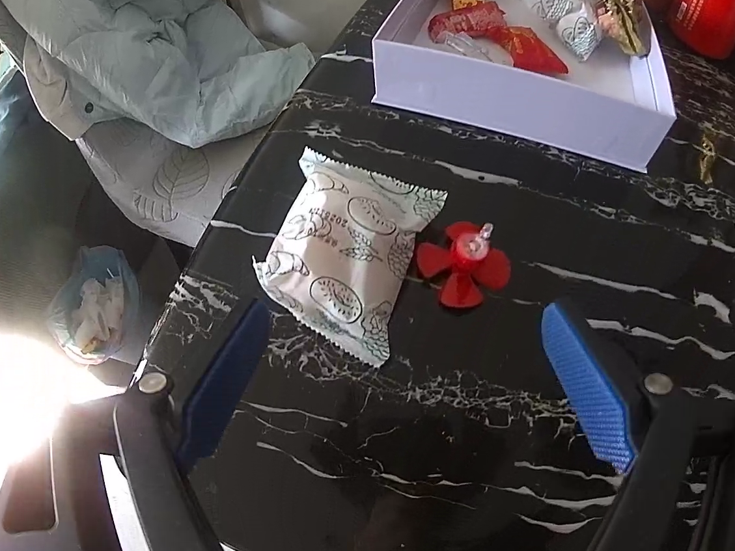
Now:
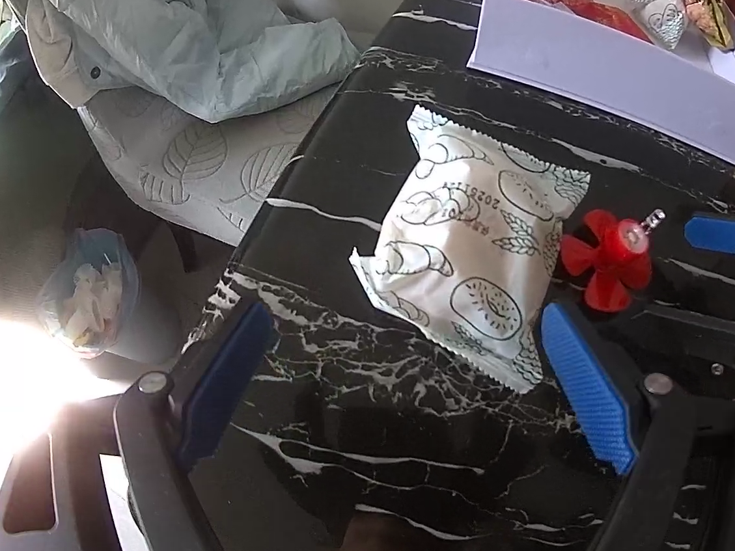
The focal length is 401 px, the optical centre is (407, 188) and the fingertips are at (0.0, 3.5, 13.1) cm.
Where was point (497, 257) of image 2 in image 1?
[343, 262]
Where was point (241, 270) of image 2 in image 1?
[190, 274]
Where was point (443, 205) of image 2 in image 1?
[306, 225]
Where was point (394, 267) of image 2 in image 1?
[273, 269]
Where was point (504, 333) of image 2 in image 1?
[349, 318]
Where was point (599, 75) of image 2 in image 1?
[483, 103]
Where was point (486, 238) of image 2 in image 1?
[334, 248]
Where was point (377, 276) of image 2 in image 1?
[264, 275]
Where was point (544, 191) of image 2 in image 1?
[403, 209]
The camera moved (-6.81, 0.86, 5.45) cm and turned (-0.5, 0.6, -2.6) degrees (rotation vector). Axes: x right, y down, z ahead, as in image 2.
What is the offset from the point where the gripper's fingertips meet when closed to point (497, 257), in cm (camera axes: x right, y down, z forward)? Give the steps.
In image 1: (343, 262)
Lens distortion: small
Without the rotation = (343, 262) rotated by (0.5, -0.6, 2.6) degrees = (336, 255)
Parallax in x = 336 - 497 = -161 px
Pixels from centre = 336 - 407 = -71 px
Depth = (focal length * move right - pixels from centre * move ahead) / parallax = (401 * (-6.81) - (-71) * 5.45) / (-161) = (-2730.81 - (-386.95)) / (-161) = -2343.86 / (-161) = 14.6 cm
Right of the camera = (x - centre x) * depth / focal length = (497 - 407) * 14.6 / 401 = 3.3 cm
Down from the camera = (y - centre y) * depth / focal length = (257 - 188) * 14.6 / 401 = 2.5 cm
From the fingertips = (right, down, depth) - fingertips = (3.3, 2.5, 14.6) - (0.0, 3.5, 13.1) = (3.3, -1.0, 1.5) cm
Between the fingers? no
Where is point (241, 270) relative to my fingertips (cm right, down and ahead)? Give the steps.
In image 1: (190, 274)
Lens distortion: too large to triangulate
Depth by eye ~ 17.3 cm
Right of the camera ~ -7.7 cm
Down from the camera ~ 3.9 cm
From the fingertips = (right, down, depth) - fingertips = (-7.7, 3.9, 17.3) - (0.0, 3.5, 13.1) = (-7.7, 0.4, 4.2) cm
Between the fingers? no
